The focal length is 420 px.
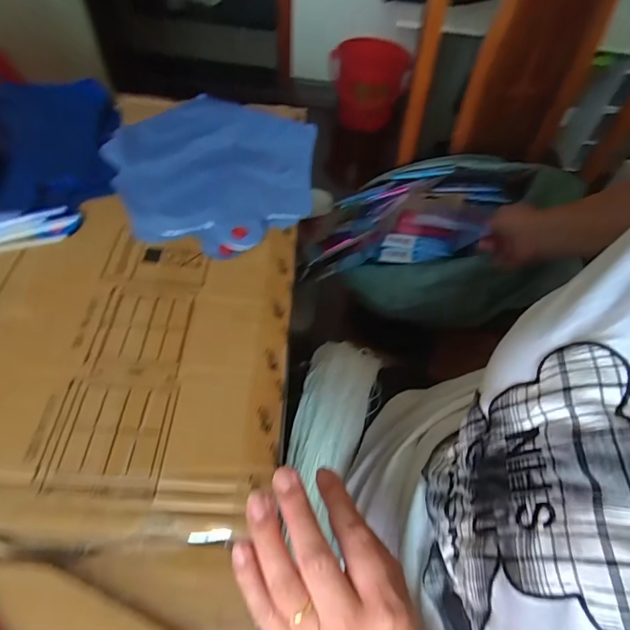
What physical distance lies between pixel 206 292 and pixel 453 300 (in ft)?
1.489

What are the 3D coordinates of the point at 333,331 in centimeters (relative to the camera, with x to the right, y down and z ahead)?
(3.7, 3.1, 81.8)

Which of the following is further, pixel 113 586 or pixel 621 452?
pixel 113 586

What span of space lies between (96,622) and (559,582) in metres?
0.244

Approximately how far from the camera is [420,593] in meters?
0.291

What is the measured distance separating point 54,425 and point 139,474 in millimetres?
74

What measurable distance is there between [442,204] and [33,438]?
28.19 inches

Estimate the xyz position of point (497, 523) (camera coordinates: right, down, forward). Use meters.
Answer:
(0.086, 0.098, 0.194)

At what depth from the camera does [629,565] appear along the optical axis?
147 mm

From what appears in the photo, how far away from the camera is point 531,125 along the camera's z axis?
99.4 cm

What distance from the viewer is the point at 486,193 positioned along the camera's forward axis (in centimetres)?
78.0

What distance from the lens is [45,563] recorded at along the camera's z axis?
25.3 cm

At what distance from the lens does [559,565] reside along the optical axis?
0.162 meters

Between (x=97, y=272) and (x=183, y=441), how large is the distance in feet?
0.598

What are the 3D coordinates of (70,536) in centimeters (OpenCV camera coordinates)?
(-15.4, 13.9, 26.3)

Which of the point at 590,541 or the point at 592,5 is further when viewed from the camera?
the point at 592,5

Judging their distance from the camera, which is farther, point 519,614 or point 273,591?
point 273,591

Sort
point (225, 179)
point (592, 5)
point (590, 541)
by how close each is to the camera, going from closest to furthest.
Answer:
point (590, 541)
point (225, 179)
point (592, 5)

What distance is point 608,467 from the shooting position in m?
0.162

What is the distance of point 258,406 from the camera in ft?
1.055

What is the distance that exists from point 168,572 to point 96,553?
47 millimetres

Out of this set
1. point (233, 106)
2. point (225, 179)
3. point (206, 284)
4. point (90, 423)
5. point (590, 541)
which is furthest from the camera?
point (233, 106)

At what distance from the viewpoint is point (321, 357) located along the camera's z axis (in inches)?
23.35
